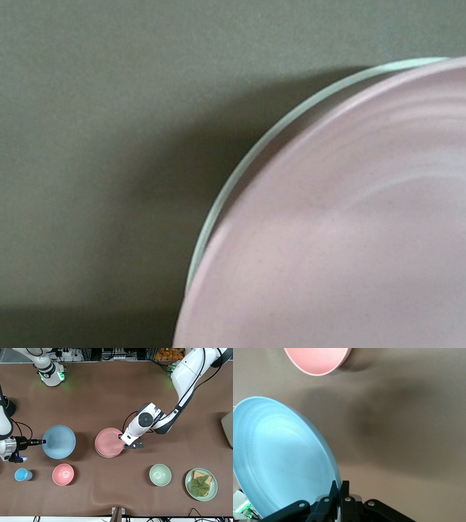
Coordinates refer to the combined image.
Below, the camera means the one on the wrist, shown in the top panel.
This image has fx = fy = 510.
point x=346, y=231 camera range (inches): 7.5
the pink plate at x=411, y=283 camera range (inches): 8.0
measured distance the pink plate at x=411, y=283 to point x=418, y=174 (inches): 1.8
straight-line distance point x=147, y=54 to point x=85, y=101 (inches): 1.1
